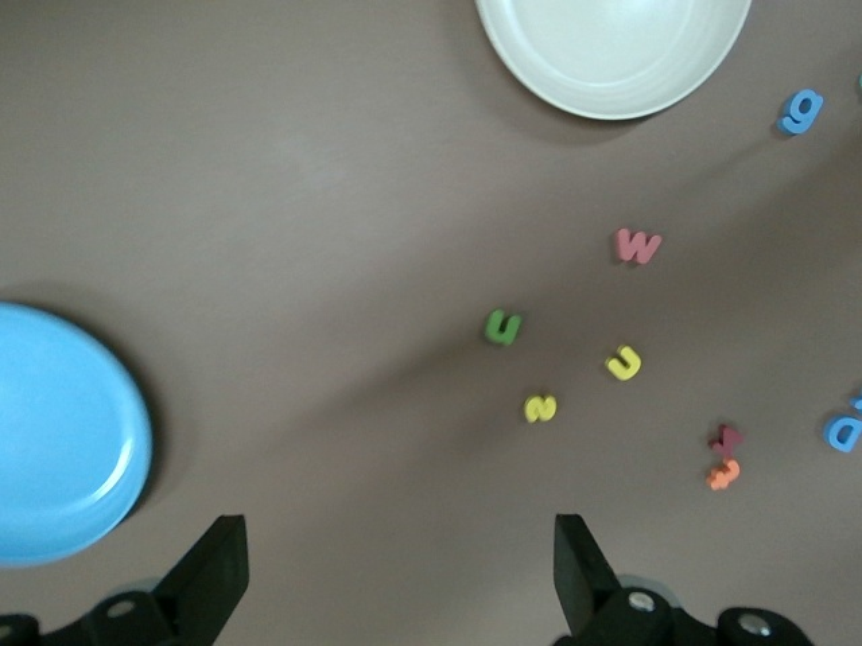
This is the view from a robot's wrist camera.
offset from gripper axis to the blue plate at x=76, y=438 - left 10.3 in, down 1.6 in
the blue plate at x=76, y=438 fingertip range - 13.6 in
